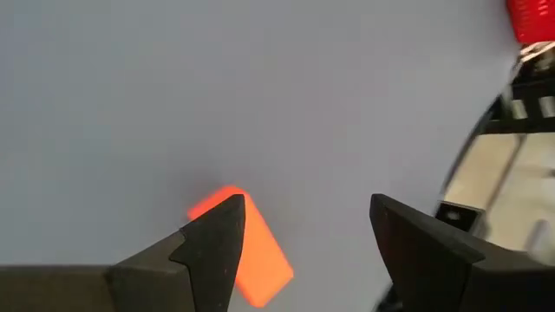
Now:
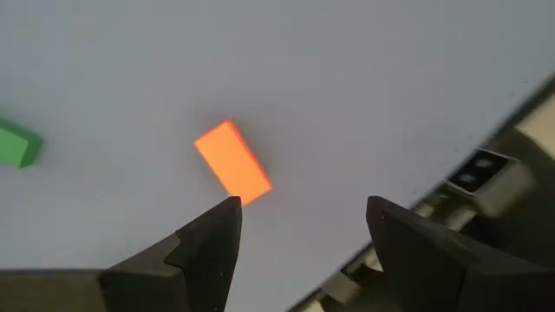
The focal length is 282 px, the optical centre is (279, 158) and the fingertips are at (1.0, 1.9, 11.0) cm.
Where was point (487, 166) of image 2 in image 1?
[458, 218]
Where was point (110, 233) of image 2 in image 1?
out of view
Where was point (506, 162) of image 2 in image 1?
[475, 213]
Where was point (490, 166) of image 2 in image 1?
[461, 218]
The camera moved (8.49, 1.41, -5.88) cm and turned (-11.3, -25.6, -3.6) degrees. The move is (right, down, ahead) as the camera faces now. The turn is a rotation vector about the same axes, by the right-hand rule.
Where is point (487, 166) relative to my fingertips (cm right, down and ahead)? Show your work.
In image 1: (458, 218)
Lens distortion: small
Corrected for the turn = (458, 218) rotated by (11.3, 25.6, 3.6) degrees = (709, 200)
Disparity in x = 709 - 487 = 222 px
Pixels from centre = 709 - 279 = 430 px
Depth = (focal length * move right - pixels from centre * move ahead) / disparity = (282 * 8.49 - 430 * (-5.88)) / 222 = (2394.18 - (-2528.4)) / 222 = 4922.58 / 222 = 22.2 cm
Right of the camera ~ 16.6 cm
Down from the camera ~ 0.6 cm
From the fingertips = (right, down, depth) - fingertips = (16.6, 0.6, 22.2) - (1.0, 1.9, 11.0) = (15.6, -1.3, 11.2) cm
Is that point where the fingertips would close? no
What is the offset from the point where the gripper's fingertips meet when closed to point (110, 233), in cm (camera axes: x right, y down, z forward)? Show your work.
In image 1: out of view, so can't triangulate
Depth by eye ~ 23.0 cm
Right of the camera ~ -14.0 cm
Down from the camera ~ 6.2 cm
From the fingertips = (right, down, depth) - fingertips = (-14.0, 6.2, 23.0) - (1.0, 1.9, 11.0) = (-15.0, 4.3, 12.0) cm
Is that point where the fingertips would close? no
